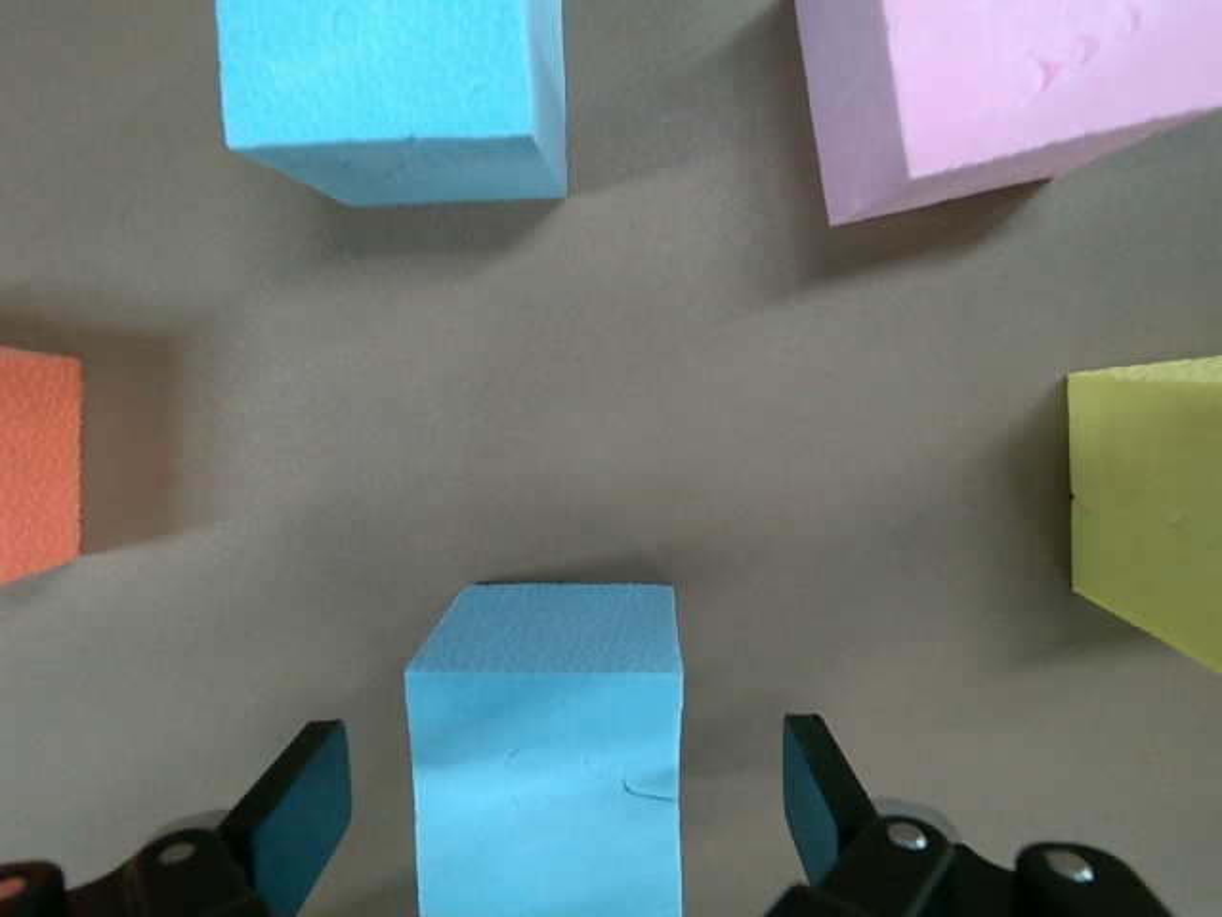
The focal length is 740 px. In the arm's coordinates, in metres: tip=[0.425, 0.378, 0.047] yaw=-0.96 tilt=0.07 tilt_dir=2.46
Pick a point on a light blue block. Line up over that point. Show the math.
Light blue block: pixel (547, 753)
Where the gripper would land: (567, 730)
Error right in the picture ≈ -0.003 m
Error up in the picture ≈ 0.001 m
Picture right, in the arm's axes = (cos(yaw), sin(yaw)) = (cos(-0.96), sin(-0.96)) = (0.574, -0.819)
Picture up, in the arm's axes = (-sin(yaw), cos(yaw)) = (0.819, 0.574)
Move = error right × picture right + error up × picture up = -0.003 × (0.574, -0.819) + 0.001 × (0.819, 0.574) = (-0.001, 0.003) m
New position = tip + move = (0.425, 0.378) + (-0.001, 0.003) = (0.424, 0.381) m
Distance to move = √((-0.001)² + 0.003²) = 0.003 m
Already lined up (within 0.02 m)? 0.003 < 0.02, so yes
